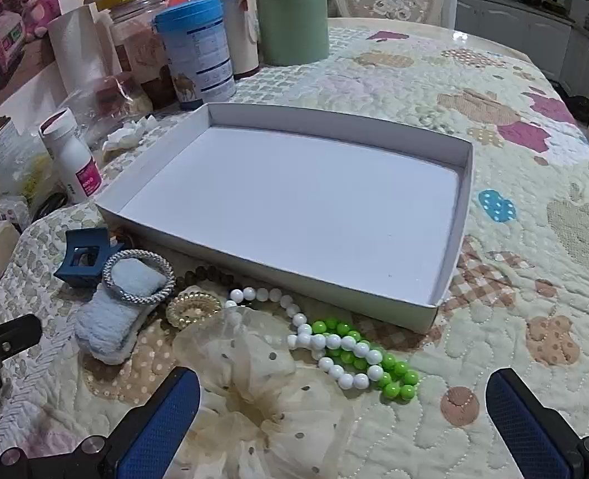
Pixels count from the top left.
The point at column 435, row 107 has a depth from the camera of 0.43 m.
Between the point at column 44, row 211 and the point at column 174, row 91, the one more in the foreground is the point at column 44, row 211.
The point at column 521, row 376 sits 0.18 m from the camera.
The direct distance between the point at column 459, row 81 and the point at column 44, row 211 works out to 0.67 m.
